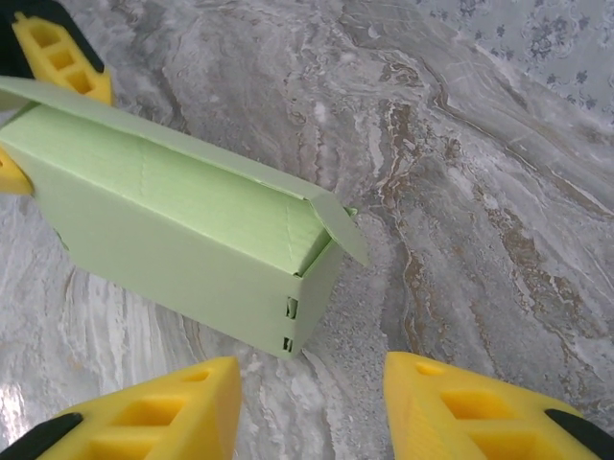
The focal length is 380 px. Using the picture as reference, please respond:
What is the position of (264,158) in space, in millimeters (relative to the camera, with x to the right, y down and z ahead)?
(-41, -67, 350)

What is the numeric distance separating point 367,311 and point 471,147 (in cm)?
21.1

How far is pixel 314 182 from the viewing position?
13.19 inches

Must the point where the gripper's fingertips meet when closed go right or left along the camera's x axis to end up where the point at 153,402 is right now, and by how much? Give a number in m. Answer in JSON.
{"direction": "left", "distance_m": 0.031}

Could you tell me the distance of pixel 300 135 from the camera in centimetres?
37.0

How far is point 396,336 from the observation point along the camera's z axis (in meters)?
0.257

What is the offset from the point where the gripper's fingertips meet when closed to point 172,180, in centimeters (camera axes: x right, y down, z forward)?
(-5.3, -5.5, 5.1)

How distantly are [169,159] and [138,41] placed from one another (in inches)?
15.80

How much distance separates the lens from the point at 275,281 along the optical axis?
140 millimetres

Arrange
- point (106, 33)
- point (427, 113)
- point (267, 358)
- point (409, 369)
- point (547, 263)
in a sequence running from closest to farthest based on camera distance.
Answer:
1. point (409, 369)
2. point (267, 358)
3. point (547, 263)
4. point (427, 113)
5. point (106, 33)

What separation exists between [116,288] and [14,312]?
67 mm

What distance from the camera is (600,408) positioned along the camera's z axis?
234 mm

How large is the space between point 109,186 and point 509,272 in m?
0.279

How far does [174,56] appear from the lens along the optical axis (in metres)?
0.442

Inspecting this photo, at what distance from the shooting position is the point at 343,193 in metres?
0.329

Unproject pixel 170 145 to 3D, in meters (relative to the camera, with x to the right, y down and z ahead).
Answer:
(-0.051, -0.032, 0.138)

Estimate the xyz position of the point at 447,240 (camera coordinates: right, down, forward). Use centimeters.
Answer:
(11.3, 0.8, 30.4)

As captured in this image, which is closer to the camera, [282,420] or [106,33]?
[282,420]

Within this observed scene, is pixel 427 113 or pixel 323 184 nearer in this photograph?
pixel 323 184

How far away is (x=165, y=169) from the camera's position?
146 millimetres

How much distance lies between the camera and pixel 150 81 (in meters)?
0.411

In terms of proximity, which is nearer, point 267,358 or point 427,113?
point 267,358

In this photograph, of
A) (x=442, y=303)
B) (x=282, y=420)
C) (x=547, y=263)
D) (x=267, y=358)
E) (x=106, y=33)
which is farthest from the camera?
(x=106, y=33)

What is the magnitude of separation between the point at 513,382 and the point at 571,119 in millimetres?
309

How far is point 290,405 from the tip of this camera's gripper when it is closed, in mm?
155

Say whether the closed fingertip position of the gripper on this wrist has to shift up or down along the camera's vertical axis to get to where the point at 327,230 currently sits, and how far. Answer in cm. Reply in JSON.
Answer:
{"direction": "up", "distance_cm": 3.5}

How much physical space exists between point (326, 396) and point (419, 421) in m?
0.181
